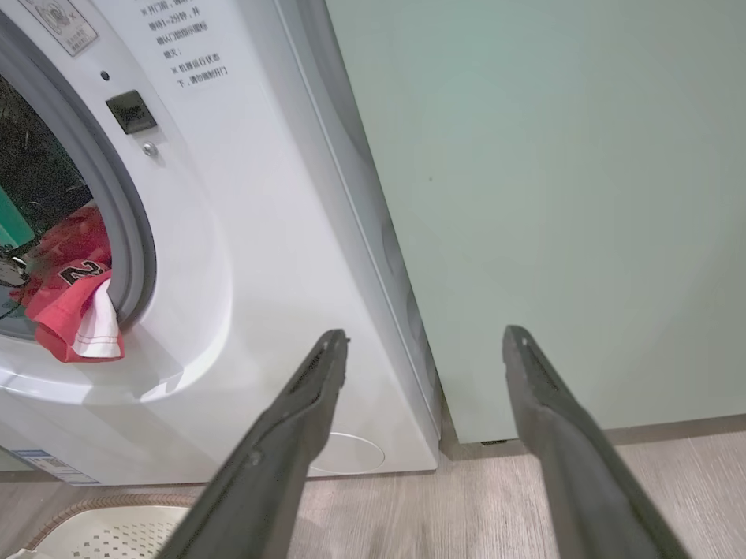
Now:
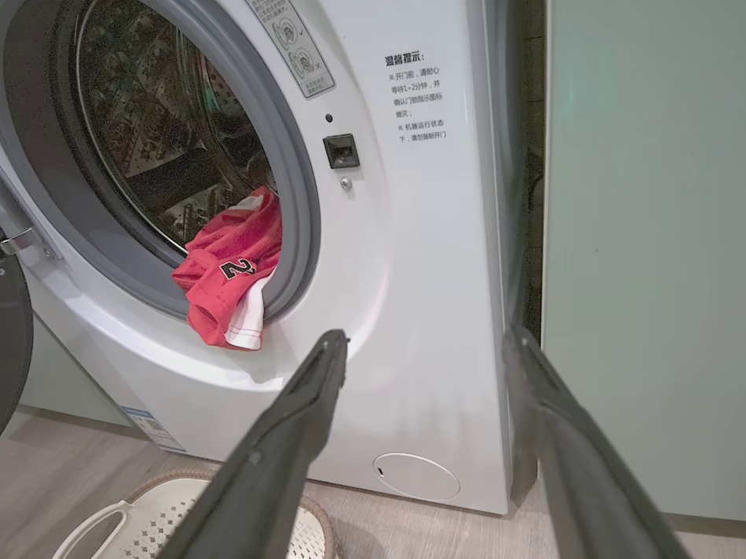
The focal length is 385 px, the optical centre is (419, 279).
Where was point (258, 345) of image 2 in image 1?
[118, 352]
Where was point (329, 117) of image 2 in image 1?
[104, 75]
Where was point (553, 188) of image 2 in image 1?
[364, 116]
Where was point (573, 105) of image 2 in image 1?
[355, 15]
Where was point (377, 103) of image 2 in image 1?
[139, 46]
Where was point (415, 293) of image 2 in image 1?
[262, 260]
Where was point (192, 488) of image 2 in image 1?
[101, 519]
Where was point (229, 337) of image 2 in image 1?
[79, 348]
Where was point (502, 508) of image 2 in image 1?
[432, 463]
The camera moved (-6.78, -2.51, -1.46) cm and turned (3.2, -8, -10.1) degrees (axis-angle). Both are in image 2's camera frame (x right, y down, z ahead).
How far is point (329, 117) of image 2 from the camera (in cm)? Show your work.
Match in image 1: (104, 75)
Lens distortion: too large to triangulate
Estimated depth ≈ 25.7 cm
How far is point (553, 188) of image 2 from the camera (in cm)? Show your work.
Match in image 1: (364, 116)
Lens distortion: small
Corrected for the turn = (364, 116) rotated by (-3.2, 8, 10.1) degrees = (445, 139)
Parallax in x = 445 − 553 = -108 px
Pixels from centre = 445 − 419 = 26 px
Depth = (focal length × move right − pixels from centre × move ahead) ÷ parallax = (385 × (-6.78) − 26 × (-1.46)) ÷ (-108) = (-2610.3 − (-37.96)) ÷ (-108) = -2572.34 ÷ (-108) = 23.8 cm
